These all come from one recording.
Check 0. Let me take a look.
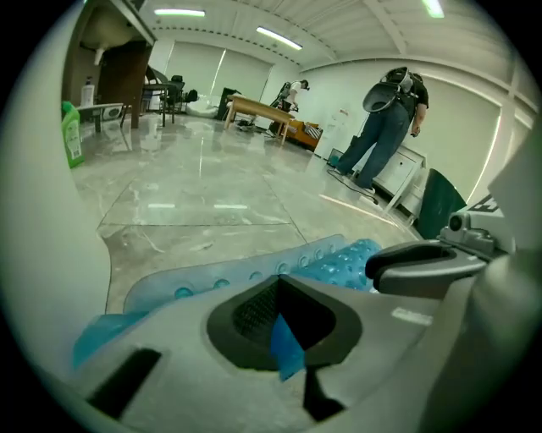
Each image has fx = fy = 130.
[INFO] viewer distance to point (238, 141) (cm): 91.8
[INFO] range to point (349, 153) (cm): 130.7
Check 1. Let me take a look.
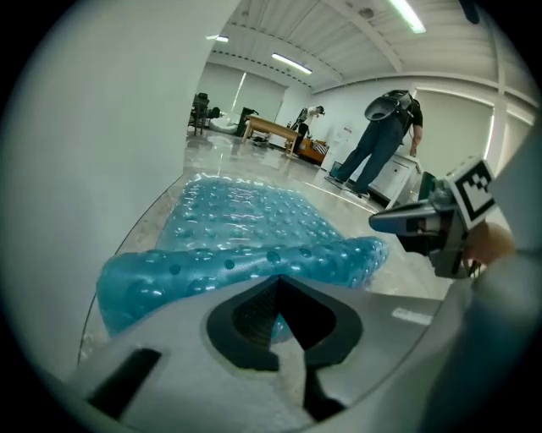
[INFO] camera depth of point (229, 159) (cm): 66.5
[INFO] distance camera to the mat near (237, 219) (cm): 25.0
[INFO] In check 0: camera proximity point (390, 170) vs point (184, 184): point (184, 184)
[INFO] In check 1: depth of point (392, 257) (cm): 34.8
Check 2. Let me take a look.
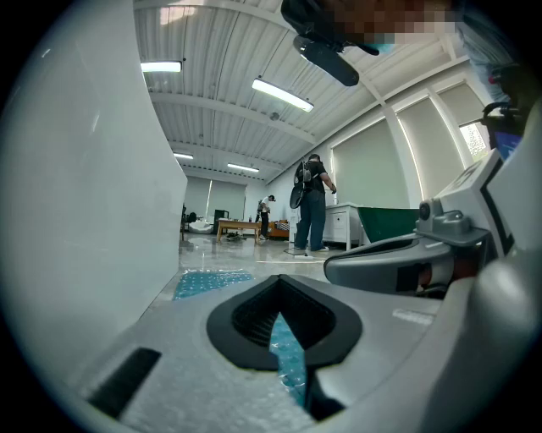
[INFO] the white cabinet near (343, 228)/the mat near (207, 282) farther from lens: white cabinet
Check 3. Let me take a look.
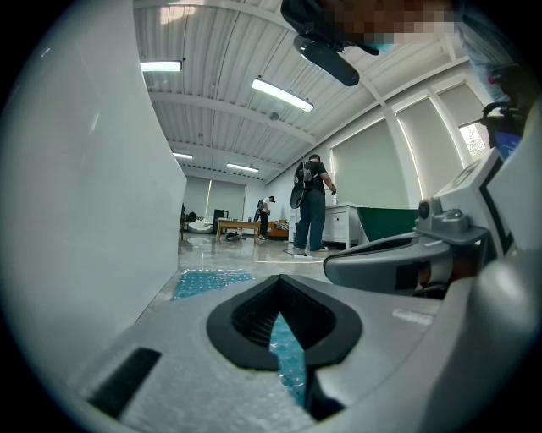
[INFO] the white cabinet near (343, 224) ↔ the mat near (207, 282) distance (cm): 209.9
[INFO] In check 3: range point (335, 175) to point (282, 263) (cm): 269.6
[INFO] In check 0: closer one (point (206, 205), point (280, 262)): point (280, 262)
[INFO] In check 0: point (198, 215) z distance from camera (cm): 21.9
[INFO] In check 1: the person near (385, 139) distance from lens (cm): 97.5
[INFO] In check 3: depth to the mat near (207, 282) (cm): 56.7
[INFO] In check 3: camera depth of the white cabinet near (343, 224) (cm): 206.1
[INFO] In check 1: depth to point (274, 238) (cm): 24.0
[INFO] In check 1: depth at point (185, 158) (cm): 46.3
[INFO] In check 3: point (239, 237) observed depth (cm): 333.9
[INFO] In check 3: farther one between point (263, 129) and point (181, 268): point (263, 129)
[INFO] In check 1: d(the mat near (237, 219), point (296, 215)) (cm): 16.8
